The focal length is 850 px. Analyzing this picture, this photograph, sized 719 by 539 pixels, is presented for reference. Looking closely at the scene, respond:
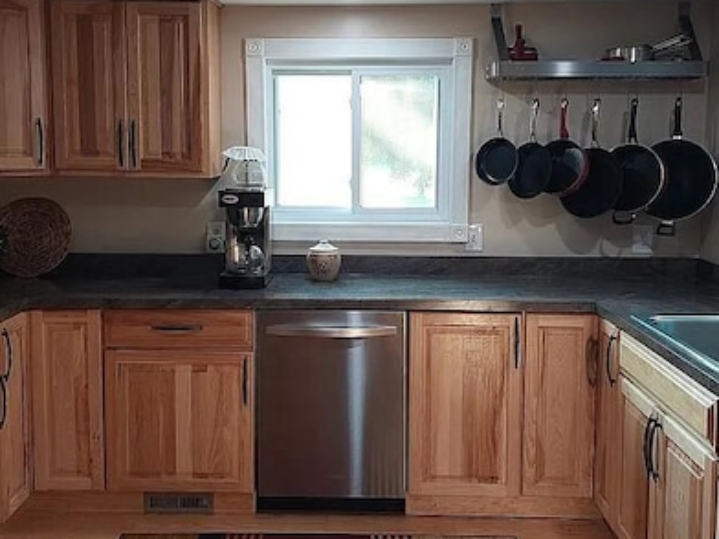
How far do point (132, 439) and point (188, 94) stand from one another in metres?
1.42

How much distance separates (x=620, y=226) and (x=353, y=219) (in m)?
1.20

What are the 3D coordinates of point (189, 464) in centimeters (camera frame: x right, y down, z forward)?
(-68, 78, 340)

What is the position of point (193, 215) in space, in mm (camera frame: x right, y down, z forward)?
(-758, -248, 3851)

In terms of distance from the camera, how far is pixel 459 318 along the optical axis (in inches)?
131

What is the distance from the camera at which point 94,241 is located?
3845 millimetres

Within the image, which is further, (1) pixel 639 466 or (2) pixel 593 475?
(2) pixel 593 475

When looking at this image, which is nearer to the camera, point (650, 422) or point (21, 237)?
point (650, 422)

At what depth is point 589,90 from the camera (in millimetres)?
3730

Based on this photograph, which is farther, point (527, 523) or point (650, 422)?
point (527, 523)

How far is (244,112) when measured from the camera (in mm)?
3782

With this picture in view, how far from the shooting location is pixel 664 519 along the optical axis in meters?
2.60

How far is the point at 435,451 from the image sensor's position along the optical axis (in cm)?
341

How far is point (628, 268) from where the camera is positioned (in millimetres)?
3832

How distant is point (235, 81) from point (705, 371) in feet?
7.78

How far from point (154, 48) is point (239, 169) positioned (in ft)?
2.16

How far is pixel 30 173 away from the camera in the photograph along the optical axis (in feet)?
11.3

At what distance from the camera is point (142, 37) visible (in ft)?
11.3

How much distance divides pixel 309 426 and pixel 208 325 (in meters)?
0.57

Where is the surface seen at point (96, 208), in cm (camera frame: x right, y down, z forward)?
(-120, -28, 383)

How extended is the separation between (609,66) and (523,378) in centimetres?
132
